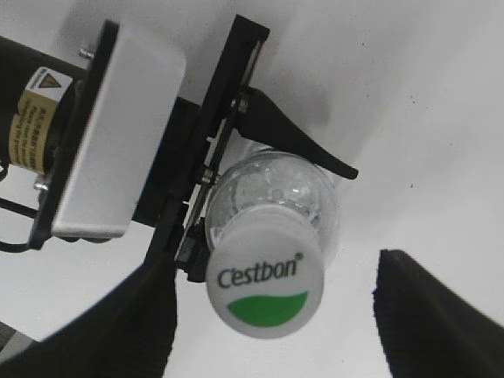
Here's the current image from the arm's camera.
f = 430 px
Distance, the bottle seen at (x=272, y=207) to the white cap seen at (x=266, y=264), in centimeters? I get 2.2 centimeters.
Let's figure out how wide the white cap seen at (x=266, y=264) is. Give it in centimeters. It measures about 3.0 centimeters.
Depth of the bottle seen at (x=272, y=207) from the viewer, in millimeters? Roughly 126 millimeters from the viewpoint.
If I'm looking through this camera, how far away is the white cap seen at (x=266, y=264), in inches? I'd estimate 4.3 inches.
